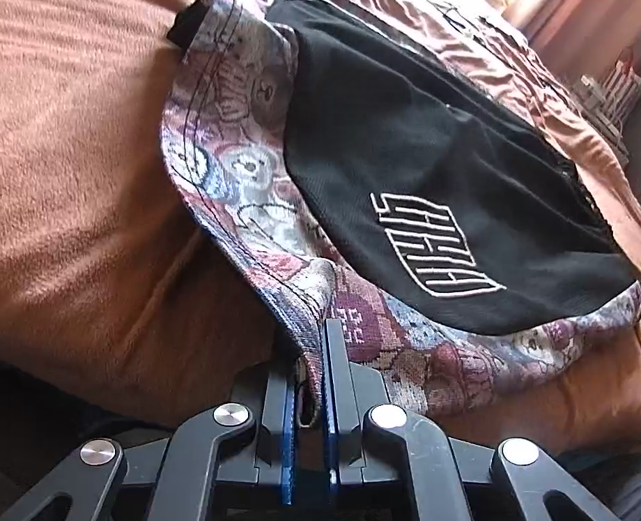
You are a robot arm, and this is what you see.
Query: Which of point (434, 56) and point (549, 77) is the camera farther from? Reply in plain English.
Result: Point (549, 77) is further.
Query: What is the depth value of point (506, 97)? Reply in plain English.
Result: I'd say 61.2 cm.
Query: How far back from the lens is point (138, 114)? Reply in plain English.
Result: I'd estimate 19.6 cm.
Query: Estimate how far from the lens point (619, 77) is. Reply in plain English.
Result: About 148.5 cm from the camera.
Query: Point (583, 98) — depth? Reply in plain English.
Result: Maybe 144.9 cm.
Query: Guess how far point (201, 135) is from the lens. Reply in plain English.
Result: It's roughly 18.2 cm from the lens.
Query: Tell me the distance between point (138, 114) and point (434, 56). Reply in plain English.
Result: My estimate is 45.7 cm.
